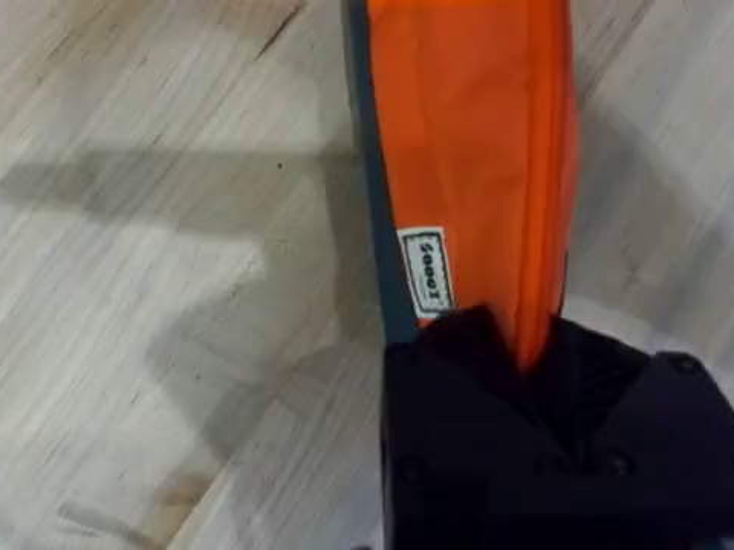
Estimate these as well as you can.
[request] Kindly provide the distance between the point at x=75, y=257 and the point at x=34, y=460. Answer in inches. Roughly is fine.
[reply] Approximately 3 inches.
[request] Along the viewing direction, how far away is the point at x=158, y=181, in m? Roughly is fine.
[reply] Approximately 0.23 metres.
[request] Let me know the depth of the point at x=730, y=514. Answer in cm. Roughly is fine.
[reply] Approximately 10 centimetres.
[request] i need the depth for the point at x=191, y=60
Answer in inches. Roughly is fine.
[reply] Approximately 9 inches.
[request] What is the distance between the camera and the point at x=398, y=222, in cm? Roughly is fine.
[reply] Approximately 21 centimetres.
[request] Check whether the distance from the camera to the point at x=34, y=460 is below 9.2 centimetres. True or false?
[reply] False.
